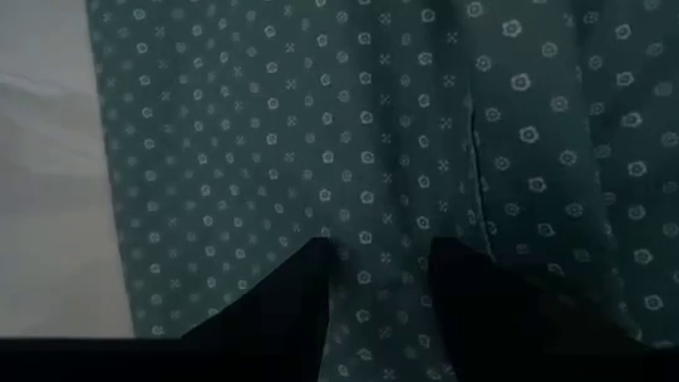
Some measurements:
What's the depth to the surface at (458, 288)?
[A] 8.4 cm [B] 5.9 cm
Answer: [A] 8.4 cm
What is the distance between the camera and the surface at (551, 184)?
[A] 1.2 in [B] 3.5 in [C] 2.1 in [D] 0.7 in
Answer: [B] 3.5 in
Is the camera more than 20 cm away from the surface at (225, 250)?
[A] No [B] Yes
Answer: [A] No
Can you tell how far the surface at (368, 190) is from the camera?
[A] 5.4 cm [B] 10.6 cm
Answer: [B] 10.6 cm
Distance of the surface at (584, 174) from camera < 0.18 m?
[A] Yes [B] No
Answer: [A] Yes
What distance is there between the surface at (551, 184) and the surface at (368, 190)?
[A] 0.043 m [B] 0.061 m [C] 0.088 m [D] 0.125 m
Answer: [A] 0.043 m
